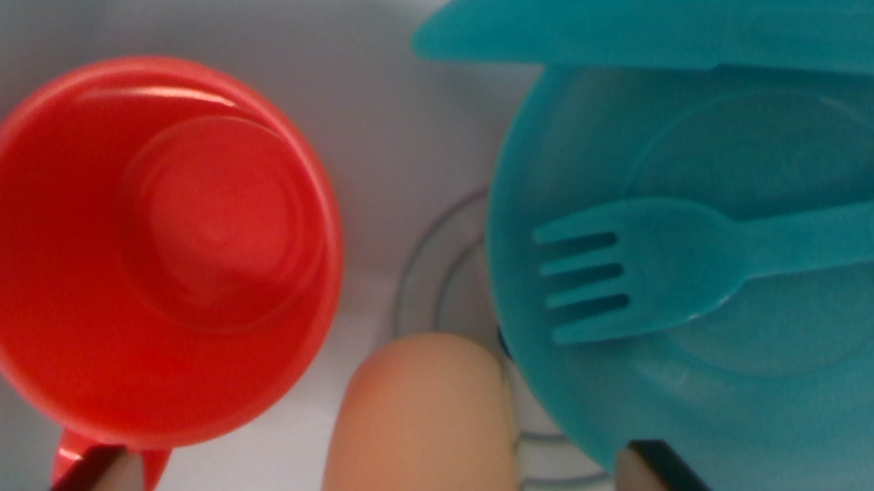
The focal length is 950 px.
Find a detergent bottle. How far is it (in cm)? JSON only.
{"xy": [419, 420], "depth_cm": 13.8}
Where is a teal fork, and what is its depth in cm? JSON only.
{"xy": [656, 271], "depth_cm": 16.9}
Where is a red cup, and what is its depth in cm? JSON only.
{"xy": [153, 248], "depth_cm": 18.4}
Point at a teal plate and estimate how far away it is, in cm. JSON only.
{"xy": [718, 396], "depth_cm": 17.1}
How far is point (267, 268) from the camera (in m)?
0.182
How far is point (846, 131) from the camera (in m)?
0.168
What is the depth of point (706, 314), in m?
0.170
